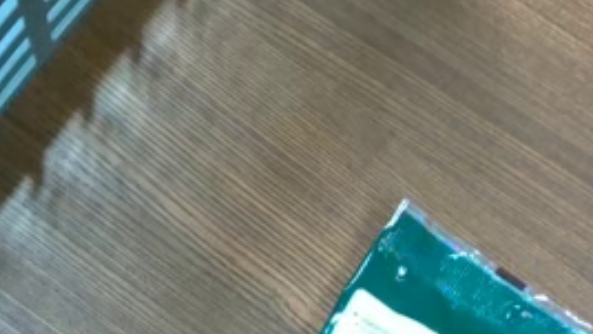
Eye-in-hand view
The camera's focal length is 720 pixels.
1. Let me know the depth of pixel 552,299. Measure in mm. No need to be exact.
344 mm from the camera.
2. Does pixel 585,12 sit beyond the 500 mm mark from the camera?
No
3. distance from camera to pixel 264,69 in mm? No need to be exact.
Roughly 346 mm from the viewpoint.
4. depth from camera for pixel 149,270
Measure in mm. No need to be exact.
319 mm or so.
